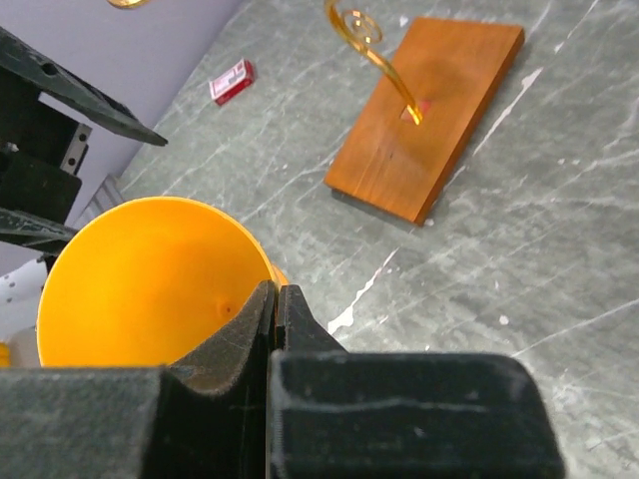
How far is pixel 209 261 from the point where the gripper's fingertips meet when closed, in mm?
48

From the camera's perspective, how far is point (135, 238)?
0.533 feet

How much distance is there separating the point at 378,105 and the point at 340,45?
14.1 cm

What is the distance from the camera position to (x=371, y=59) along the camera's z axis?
38.4 cm

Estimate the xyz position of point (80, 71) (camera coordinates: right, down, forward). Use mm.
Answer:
(-364, -255, 634)

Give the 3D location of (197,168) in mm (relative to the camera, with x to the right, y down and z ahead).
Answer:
(-183, -106, 634)

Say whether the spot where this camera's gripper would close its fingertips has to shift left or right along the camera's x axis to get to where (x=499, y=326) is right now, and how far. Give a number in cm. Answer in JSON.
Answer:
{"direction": "right", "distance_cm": 16.1}

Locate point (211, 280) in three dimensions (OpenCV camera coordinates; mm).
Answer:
(-48, 18, 187)

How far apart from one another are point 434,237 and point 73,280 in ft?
1.082

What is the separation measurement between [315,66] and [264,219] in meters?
0.216

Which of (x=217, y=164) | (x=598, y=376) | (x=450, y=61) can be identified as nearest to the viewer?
(x=598, y=376)

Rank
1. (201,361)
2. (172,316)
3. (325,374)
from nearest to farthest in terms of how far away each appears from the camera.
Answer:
(325,374) → (201,361) → (172,316)

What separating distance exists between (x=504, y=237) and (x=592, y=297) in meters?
0.080

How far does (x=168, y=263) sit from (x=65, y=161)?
0.188 meters

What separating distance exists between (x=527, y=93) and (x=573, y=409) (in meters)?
0.276

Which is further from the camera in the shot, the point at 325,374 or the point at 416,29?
the point at 416,29

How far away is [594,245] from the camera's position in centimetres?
34.7

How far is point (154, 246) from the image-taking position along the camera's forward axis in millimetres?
171

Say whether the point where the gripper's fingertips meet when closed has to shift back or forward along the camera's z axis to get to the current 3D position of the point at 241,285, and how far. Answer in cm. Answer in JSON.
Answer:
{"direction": "forward", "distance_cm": 3.8}

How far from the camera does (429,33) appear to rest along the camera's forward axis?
464 millimetres

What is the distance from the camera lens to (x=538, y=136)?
1.295 feet

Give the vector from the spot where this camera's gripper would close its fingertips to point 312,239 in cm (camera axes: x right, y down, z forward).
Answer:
(0.4, -1.9, 33.9)

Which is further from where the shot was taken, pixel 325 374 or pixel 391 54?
pixel 391 54

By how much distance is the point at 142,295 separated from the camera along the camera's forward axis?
17.6 cm

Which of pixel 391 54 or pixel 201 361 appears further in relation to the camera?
pixel 391 54

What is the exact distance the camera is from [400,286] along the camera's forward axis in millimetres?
418

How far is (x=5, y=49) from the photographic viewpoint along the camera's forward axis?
9.68 inches
